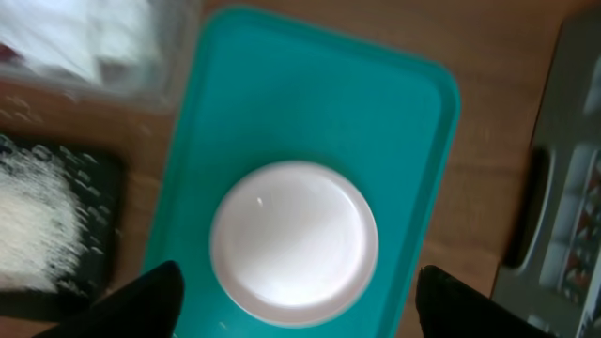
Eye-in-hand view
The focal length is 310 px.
Query: What depth does the camera see the point at <297, 278> at? A rough figure will do.
Result: Depth: 14 in.
Query: What's the range from the camera to the point at <33, 59>? A rough figure will do.
Result: Its depth is about 12 in.
Query: The point at <346, 315> is how far from the point at <334, 110>? A rough figure will do.
Result: Around 10 in.
Query: Does the gap between the lens and the point at <386, 74> exceed 20 in?
Result: No.
